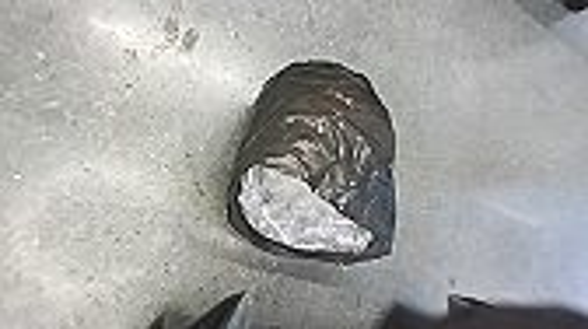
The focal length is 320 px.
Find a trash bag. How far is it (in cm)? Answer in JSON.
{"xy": [323, 141], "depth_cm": 44.0}
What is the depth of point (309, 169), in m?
0.416
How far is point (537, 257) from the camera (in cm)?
103.8
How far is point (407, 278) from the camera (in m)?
0.794
